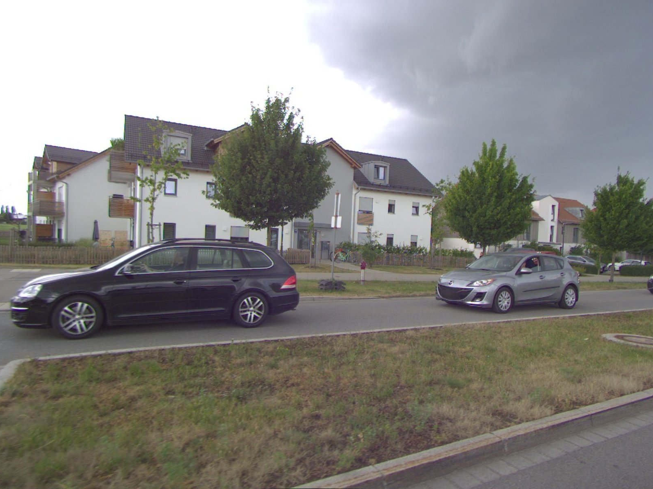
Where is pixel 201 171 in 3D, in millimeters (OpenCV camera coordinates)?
(-8696, -4880, 27675)

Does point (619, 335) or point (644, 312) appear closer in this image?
point (619, 335)

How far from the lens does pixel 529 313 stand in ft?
30.7

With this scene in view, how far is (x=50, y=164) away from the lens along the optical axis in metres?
39.7

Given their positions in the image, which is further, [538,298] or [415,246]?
[415,246]

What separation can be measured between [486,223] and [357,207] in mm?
15853

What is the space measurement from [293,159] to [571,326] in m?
9.46

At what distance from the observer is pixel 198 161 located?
27217mm

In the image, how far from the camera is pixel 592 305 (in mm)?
11090

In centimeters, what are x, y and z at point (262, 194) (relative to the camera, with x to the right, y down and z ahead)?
(-220, -163, 1363)

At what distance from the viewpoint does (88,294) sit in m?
5.70

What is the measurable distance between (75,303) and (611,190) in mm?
29798

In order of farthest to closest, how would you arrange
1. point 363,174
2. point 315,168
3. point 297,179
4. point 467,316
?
point 363,174
point 315,168
point 297,179
point 467,316

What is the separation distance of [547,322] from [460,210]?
43.5ft

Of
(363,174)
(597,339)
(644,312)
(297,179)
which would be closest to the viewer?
(597,339)

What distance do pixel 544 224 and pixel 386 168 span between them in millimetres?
34836

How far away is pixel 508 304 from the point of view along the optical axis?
982 centimetres

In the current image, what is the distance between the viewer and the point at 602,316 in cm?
872

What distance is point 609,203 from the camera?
25710 mm

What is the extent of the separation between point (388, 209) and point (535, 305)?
25247mm

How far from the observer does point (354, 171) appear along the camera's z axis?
34792 mm

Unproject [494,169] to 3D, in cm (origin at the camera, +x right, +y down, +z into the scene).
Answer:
(823, -355, 1998)

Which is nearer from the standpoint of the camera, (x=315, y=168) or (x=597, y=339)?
(x=597, y=339)
